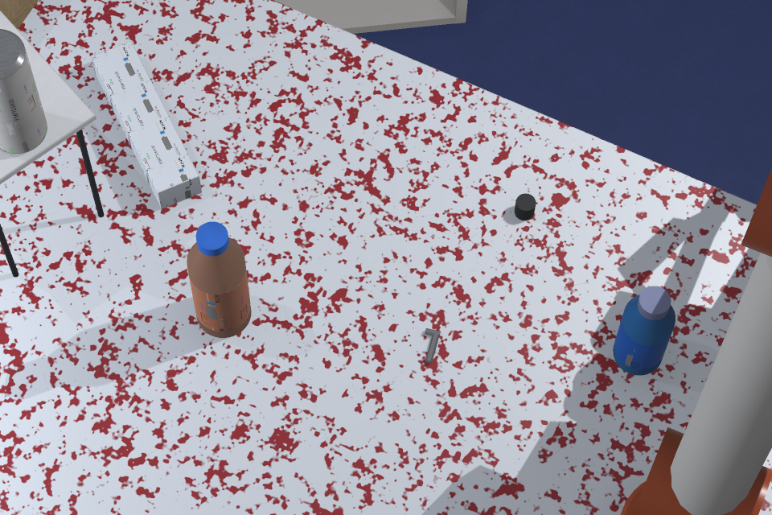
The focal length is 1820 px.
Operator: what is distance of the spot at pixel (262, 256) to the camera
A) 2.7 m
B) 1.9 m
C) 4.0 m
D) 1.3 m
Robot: B
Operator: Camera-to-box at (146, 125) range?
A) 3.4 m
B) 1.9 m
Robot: B
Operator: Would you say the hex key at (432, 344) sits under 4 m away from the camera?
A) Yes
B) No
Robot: A
